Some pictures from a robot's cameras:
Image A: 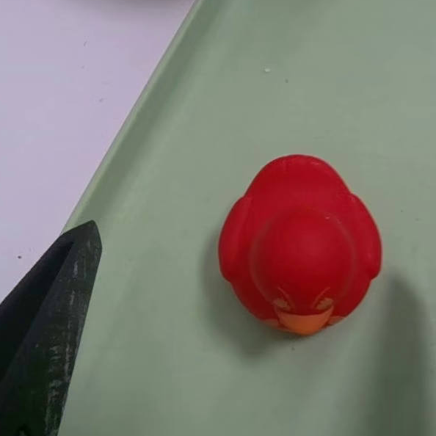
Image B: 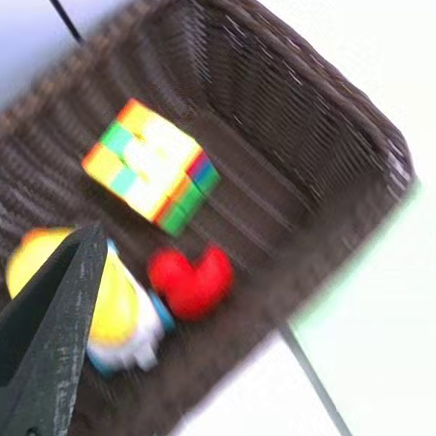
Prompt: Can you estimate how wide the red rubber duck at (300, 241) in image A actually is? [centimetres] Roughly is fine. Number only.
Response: 4

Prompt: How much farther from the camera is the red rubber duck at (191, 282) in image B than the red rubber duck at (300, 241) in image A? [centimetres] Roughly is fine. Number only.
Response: 19

